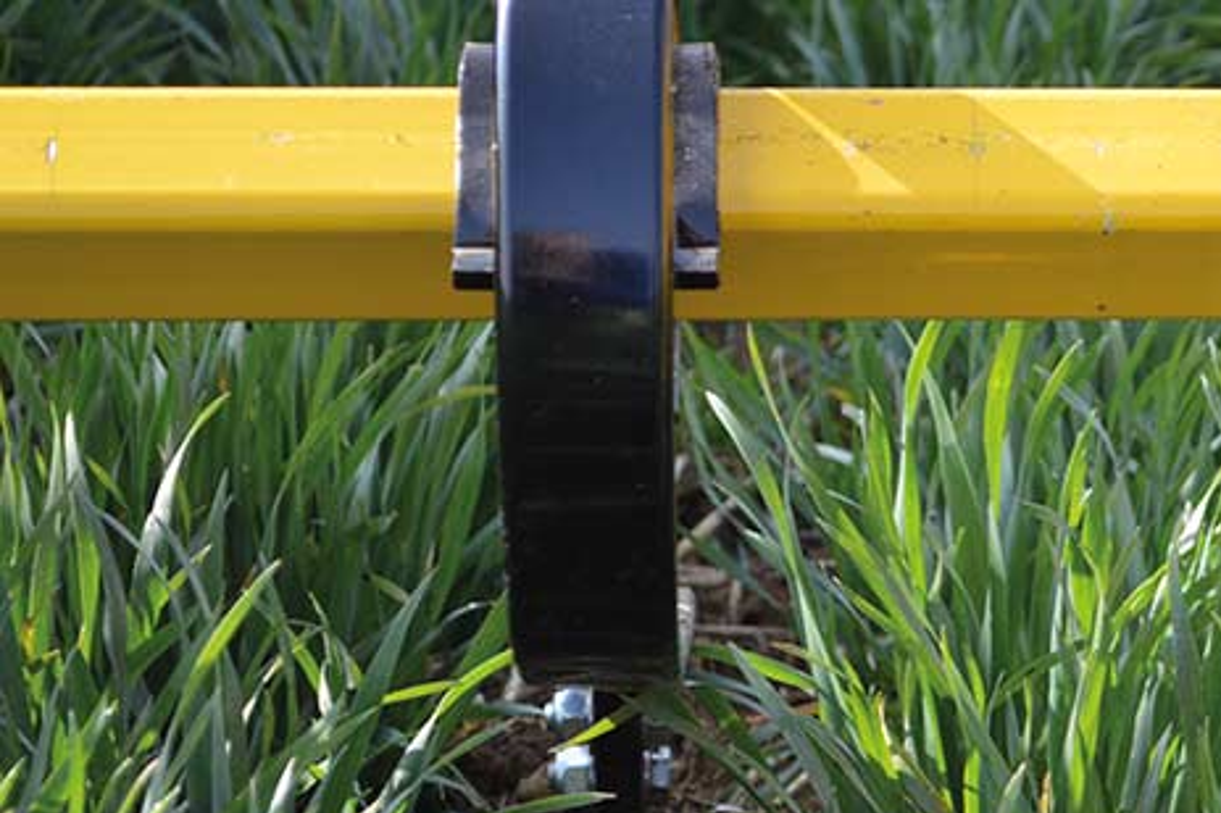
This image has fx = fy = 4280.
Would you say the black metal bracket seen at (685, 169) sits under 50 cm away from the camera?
no
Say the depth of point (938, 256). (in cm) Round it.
Its depth is about 112 cm.
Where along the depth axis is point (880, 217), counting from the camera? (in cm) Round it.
Its depth is about 111 cm.
